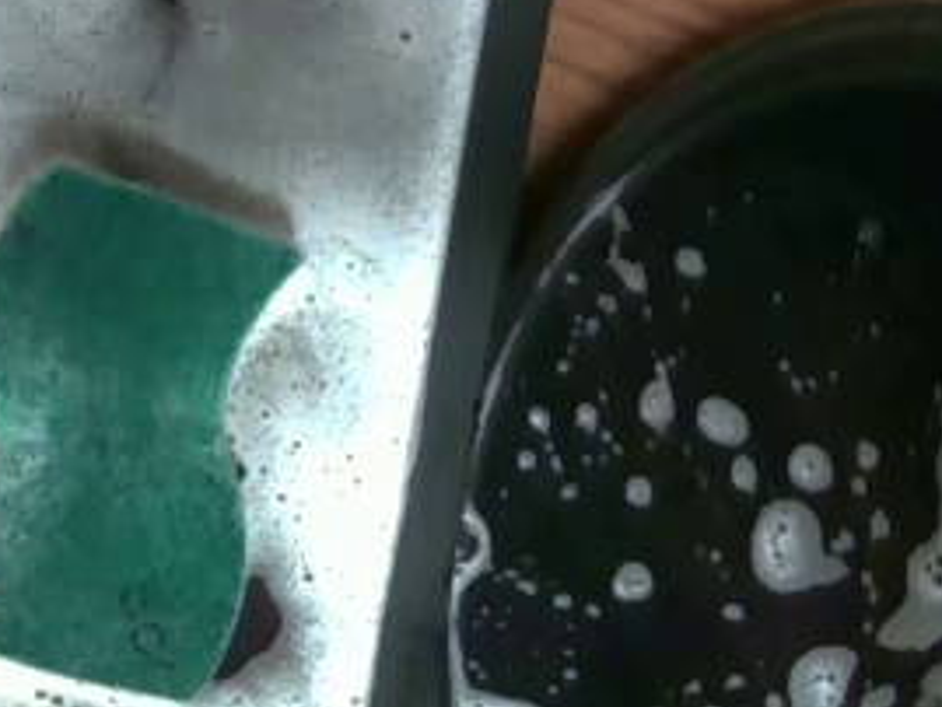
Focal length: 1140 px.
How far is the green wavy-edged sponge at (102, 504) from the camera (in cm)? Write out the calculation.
Actual size ≈ 11.2 cm
Edge pixels: (74, 676), (153, 192)
Size in the image = √((153 - 74)² + (676 - 192)²) = 490 px
Depth = focal length · actual size / size in the image = 1140 · 11.2 / 490 = 26.1 cm
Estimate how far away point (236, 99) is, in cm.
29.6
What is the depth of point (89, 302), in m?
0.258
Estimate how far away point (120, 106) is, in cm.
28.8
